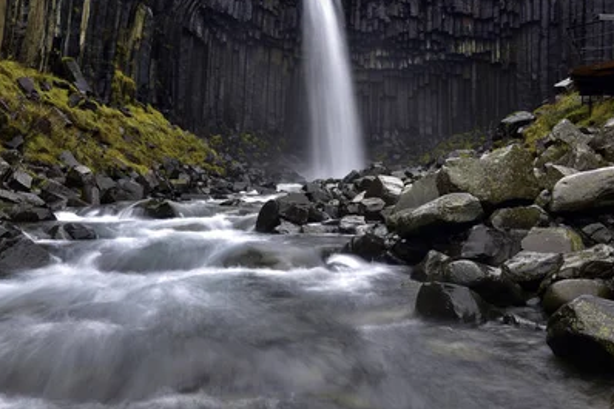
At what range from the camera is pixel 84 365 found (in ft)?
15.3

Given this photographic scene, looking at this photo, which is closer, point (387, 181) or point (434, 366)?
point (434, 366)

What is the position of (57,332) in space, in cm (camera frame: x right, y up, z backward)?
(-288, -148, -548)

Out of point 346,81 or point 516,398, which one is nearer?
point 516,398

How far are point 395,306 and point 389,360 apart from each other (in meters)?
1.77

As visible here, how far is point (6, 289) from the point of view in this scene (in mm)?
7126

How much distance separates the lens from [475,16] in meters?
45.6

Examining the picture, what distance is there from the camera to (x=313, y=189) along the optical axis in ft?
61.1

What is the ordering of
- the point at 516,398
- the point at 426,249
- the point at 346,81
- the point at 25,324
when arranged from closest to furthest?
the point at 516,398
the point at 25,324
the point at 426,249
the point at 346,81

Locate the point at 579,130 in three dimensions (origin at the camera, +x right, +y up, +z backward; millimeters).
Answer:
(7435, 2031, -13050)

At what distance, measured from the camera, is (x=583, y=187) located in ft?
26.4

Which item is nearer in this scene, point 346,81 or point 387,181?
point 387,181

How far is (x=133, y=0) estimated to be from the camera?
33783mm

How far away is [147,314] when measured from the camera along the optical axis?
20.9 feet

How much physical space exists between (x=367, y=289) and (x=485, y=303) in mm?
2102

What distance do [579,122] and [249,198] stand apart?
14.0 meters

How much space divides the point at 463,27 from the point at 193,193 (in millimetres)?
35373

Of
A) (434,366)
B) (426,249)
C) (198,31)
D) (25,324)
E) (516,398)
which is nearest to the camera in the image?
(516,398)

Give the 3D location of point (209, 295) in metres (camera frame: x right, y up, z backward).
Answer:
(-1.54, -1.42, -7.44)

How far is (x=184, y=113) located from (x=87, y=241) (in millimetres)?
32569

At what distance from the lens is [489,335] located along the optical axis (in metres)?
5.31

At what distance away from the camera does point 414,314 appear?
6163mm

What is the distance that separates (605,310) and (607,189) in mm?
4493
